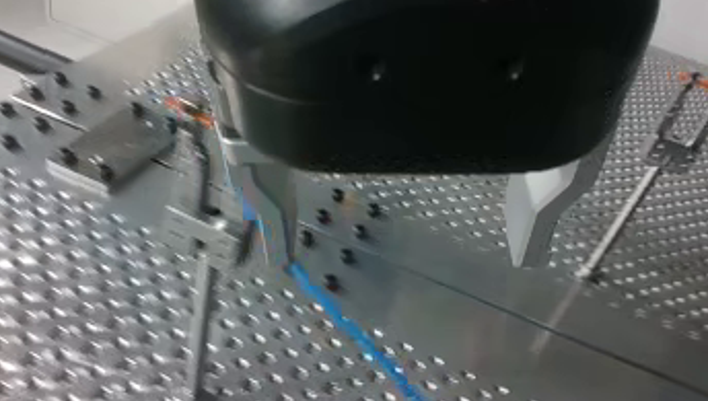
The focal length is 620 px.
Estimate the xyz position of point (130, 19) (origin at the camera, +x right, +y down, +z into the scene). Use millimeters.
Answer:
(-658, -533, 1875)

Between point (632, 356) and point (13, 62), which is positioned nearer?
point (632, 356)

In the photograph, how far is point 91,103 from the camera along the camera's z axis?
49.6 centimetres

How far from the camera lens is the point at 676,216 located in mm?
574

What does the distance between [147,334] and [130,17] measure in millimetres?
1737

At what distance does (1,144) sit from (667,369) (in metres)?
0.475

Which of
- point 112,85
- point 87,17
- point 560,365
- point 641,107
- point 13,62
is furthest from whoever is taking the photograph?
point 87,17

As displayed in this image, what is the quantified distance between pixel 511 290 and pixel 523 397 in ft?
0.298

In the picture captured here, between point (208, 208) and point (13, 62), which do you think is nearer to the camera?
point (208, 208)

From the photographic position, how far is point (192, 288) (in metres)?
0.373

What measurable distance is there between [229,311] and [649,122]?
0.578m

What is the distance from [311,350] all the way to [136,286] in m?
0.108

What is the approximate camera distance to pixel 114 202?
16.36 inches

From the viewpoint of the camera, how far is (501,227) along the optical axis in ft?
1.634

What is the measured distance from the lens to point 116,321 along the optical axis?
0.343 m

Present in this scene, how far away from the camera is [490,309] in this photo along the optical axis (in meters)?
0.419

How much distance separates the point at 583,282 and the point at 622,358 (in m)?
0.070

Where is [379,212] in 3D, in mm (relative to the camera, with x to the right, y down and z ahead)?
(20, 9, 474)

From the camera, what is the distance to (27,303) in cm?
33.8

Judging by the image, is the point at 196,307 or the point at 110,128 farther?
the point at 110,128

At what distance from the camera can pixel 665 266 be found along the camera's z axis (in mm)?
507

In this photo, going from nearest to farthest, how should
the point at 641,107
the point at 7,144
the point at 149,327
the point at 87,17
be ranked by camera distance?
the point at 149,327 < the point at 7,144 < the point at 641,107 < the point at 87,17

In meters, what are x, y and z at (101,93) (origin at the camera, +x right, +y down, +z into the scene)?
(-0.203, -0.086, 0.509)
